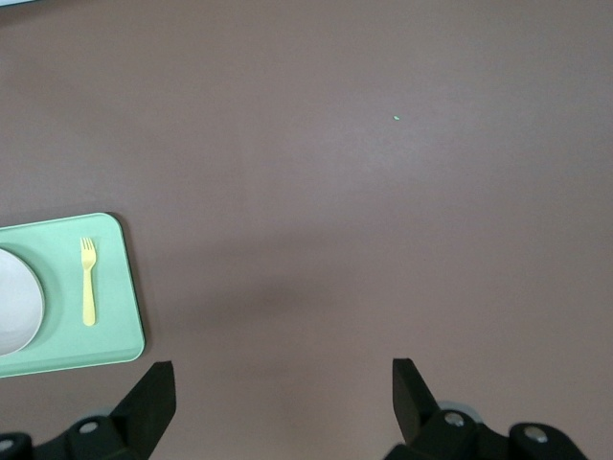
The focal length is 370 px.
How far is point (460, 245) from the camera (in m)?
0.604
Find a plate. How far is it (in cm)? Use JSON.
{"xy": [22, 304], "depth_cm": 65.0}
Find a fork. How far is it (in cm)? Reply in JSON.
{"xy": [88, 251], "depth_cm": 63.6}
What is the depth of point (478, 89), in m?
0.571
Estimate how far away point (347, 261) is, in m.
0.618
